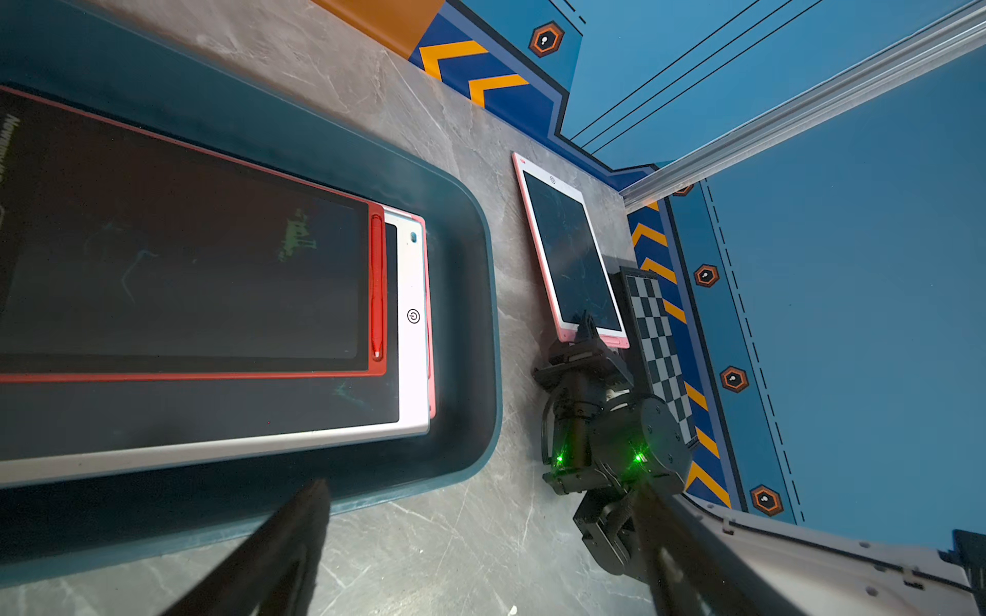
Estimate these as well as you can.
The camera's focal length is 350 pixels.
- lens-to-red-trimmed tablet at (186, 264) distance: 217 mm
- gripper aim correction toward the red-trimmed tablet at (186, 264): Left 186 mm / up 10 mm
